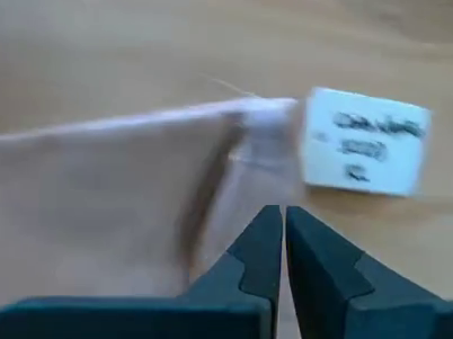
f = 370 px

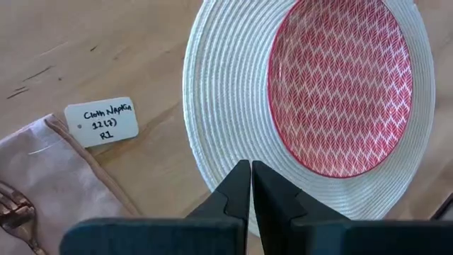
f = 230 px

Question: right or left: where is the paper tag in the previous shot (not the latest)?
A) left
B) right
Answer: B

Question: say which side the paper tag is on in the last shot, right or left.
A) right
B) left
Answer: B

